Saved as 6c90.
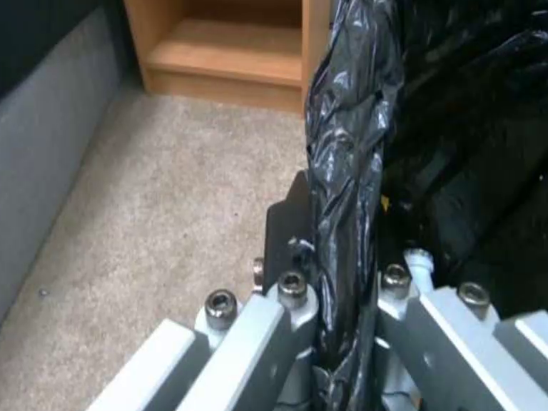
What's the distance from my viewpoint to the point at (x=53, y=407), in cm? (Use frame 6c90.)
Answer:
40.3
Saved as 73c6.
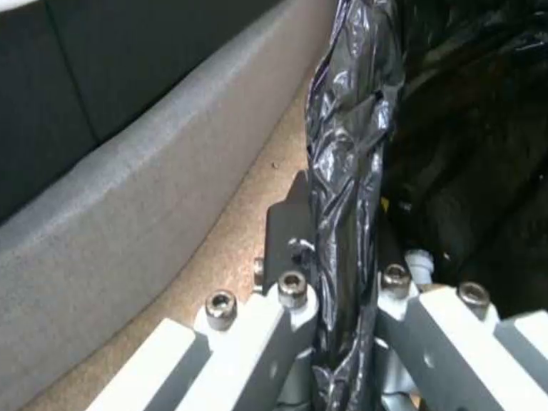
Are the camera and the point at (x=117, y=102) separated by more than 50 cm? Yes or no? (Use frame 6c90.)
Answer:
yes
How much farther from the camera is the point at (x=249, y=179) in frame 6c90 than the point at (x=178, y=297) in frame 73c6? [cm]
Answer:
15.5
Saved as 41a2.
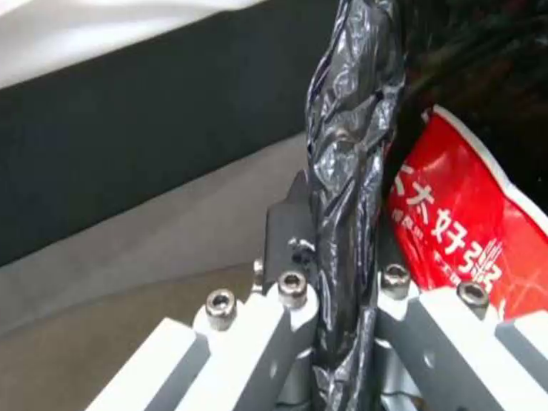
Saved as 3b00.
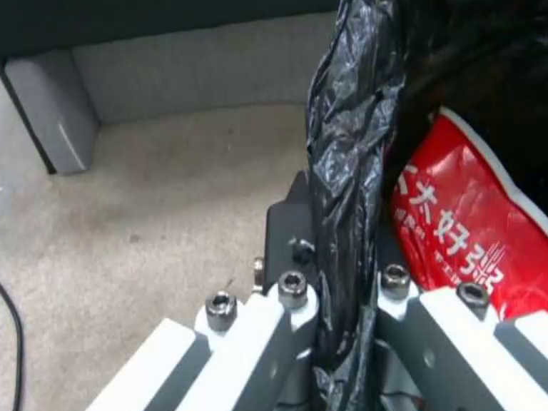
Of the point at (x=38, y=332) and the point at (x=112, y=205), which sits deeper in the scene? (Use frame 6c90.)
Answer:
point at (x=112, y=205)
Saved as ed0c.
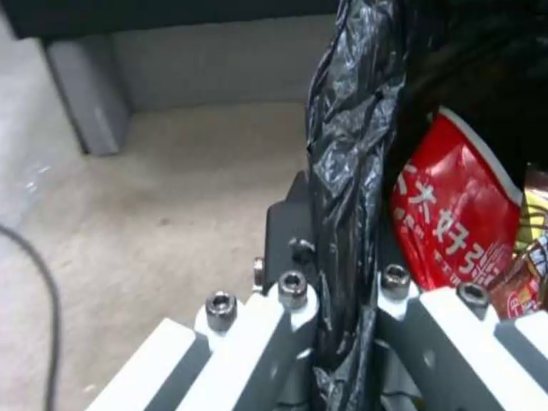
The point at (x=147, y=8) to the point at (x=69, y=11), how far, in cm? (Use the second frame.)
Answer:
7.9
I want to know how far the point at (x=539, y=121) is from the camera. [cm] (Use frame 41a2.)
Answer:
19.8
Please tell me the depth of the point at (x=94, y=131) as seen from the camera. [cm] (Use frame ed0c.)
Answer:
62.6
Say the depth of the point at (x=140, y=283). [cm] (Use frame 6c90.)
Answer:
49.9
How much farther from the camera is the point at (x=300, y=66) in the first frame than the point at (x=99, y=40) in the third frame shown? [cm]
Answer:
51.2
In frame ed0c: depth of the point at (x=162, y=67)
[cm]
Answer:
69.4
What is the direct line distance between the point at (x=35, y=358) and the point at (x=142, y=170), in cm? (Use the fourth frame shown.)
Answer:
28.4
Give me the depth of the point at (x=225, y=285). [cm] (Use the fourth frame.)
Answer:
48.5
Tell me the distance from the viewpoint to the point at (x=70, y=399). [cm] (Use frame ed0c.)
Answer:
40.4
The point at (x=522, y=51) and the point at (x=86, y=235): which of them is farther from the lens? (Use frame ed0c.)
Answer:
point at (x=86, y=235)
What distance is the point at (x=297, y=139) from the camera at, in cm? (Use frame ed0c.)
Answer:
66.5
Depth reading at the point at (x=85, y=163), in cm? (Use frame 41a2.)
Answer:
25.7
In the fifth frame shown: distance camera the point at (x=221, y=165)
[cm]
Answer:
63.0
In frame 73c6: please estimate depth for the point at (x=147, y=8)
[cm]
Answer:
33.8
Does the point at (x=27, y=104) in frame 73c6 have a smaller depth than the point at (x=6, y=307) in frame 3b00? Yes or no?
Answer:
yes
